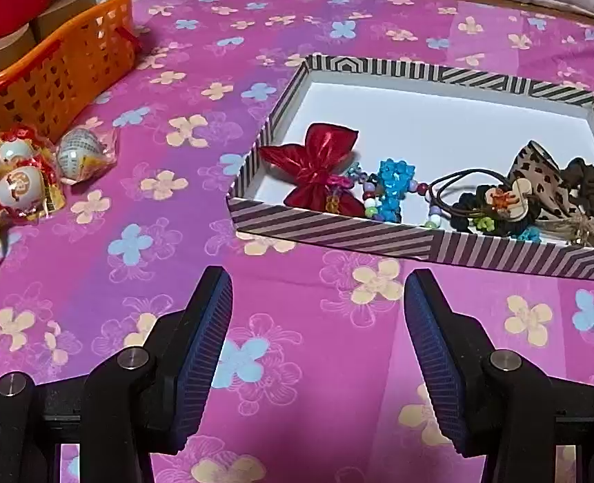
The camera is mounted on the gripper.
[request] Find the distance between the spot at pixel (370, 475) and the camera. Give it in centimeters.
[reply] 20.5 centimeters
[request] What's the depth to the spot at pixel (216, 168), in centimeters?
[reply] 37.8 centimeters
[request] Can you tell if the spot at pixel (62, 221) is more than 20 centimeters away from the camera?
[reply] yes
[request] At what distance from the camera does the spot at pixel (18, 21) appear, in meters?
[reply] 0.353 meters
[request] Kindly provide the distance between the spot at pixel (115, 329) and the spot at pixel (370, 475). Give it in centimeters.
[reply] 19.0 centimeters
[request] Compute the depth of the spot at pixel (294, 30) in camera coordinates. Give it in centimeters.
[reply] 56.3 centimeters
